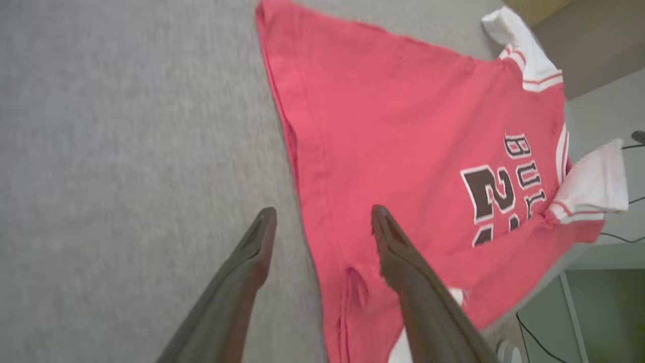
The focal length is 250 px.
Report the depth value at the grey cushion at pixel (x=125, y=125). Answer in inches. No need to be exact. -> 4 in.
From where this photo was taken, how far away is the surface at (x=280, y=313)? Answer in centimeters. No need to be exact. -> About 12 cm.
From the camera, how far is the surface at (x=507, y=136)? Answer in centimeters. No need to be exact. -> Depth: 24 cm.
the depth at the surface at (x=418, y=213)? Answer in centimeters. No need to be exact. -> The camera is 16 cm from the surface at (x=418, y=213).
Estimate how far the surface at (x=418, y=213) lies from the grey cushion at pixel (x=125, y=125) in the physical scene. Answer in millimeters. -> approx 160 mm
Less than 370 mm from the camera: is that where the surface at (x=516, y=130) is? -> Yes.
